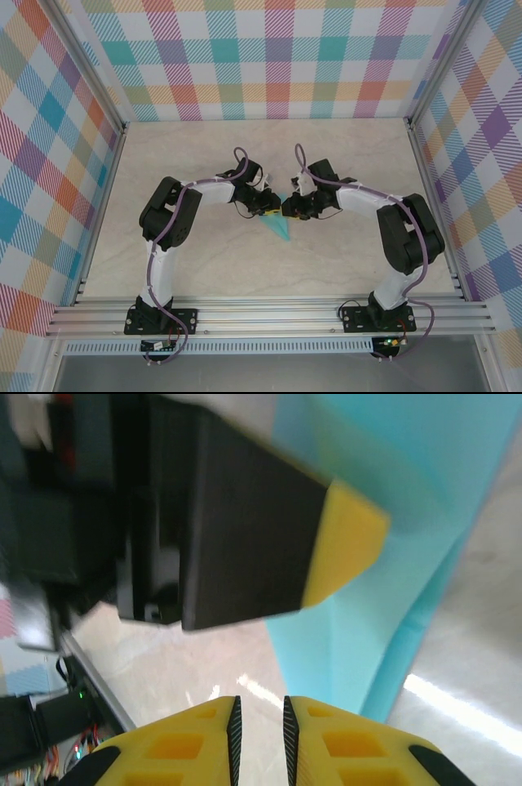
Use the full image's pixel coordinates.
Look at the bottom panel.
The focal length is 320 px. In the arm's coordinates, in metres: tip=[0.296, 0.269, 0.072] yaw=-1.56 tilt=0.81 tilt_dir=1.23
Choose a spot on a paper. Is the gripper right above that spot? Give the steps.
Paper: pixel (367, 640)
Going straight down, the gripper lands at: (365, 651)
Error right in the picture ≈ 0.001 m
Error up in the picture ≈ 0.006 m
Picture right, in the arm's axes = (cos(yaw), sin(yaw)) = (cos(-1.56), sin(-1.56)) = (0.011, -1.000)
Picture up, in the arm's axes = (-sin(yaw), cos(yaw)) = (1.000, 0.011)
Move = error right * picture right + error up * picture up = 0.001 * (0.011, -1.000) + 0.006 * (1.000, 0.011) = (0.006, -0.001) m
Target = tip + move = (0.296, 0.269) + (0.006, -0.001) = (0.302, 0.268) m
Length of the move = sqrt(0.006^2 + (-0.001)^2) = 0.006 m
Lined up (within 0.02 m)? 0.006 < 0.02, so yes
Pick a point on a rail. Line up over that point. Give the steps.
Rail: pixel (99, 681)
Going straight down, the gripper lands at: (365, 651)
Error right in the picture ≈ -0.367 m
Error up in the picture ≈ -0.147 m
Picture right, in the arm's axes = (cos(yaw), sin(yaw)) = (cos(-1.56), sin(-1.56)) = (0.011, -1.000)
Picture up, in the arm's axes = (-sin(yaw), cos(yaw)) = (1.000, 0.011)
Move = error right * picture right + error up * picture up = -0.367 * (0.011, -1.000) + (-0.147) * (1.000, 0.011) = (-0.151, 0.365) m
Target = tip + move = (0.296, 0.269) + (-0.151, 0.365) = (0.145, 0.634) m
Length of the move = sqrt((-0.151)^2 + 0.365^2) = 0.395 m
Already lined up (within 0.02 m)? 0.395 >= 0.02, so no
